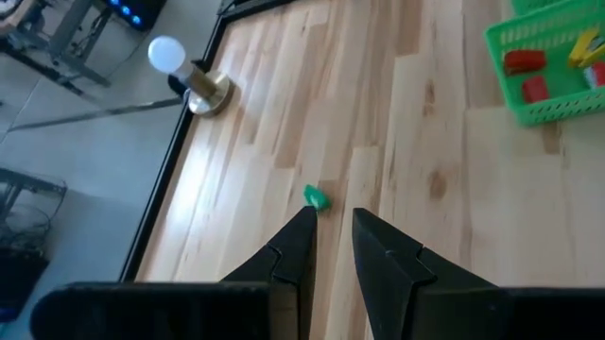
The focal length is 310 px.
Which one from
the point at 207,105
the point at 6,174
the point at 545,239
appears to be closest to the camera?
the point at 545,239

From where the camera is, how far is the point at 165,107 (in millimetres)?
2547

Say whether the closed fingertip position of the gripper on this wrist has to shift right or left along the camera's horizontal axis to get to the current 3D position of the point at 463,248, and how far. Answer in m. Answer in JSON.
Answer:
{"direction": "right", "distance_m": 0.152}

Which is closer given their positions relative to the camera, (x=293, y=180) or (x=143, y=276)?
(x=293, y=180)

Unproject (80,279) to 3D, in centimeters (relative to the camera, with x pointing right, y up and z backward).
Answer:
(-153.1, -72.8, -207.1)

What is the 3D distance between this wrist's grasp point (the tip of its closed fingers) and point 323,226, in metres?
0.289

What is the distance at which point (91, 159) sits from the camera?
274.8 cm

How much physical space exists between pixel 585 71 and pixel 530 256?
20.0 cm

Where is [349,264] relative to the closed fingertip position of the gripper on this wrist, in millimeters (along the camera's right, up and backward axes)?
(42, -89, -249)

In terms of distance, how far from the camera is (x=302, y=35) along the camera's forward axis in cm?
57.7

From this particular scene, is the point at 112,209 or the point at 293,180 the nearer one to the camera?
the point at 293,180

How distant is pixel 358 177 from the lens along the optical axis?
0.399 meters

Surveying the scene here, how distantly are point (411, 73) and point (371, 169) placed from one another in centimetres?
15.3

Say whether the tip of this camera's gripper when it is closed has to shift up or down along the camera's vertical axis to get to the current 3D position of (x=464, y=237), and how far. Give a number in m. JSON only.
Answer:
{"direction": "down", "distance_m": 0.048}

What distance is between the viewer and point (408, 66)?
0.433 m

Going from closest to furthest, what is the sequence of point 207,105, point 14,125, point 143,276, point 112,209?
point 143,276, point 207,105, point 112,209, point 14,125

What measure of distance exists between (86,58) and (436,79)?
4.014 m

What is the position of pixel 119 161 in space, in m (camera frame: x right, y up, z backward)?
(-1.525, 0.089, -2.505)

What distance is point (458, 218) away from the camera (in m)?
0.323

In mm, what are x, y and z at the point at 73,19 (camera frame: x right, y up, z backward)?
(-2375, 1577, -3108)

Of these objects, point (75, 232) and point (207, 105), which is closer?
point (207, 105)

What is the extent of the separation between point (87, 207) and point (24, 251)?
506 mm

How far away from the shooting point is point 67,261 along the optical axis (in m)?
2.231

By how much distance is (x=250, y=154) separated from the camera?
1.680 feet

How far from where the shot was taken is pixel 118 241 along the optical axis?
206.3cm

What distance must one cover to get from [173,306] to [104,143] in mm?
3288

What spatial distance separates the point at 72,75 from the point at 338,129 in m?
4.052
